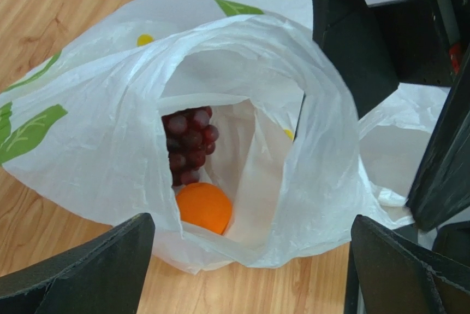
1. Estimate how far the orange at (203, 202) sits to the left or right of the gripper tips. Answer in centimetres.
left: 4.9 cm
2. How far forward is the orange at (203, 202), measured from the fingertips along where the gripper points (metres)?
approx. 0.123 m
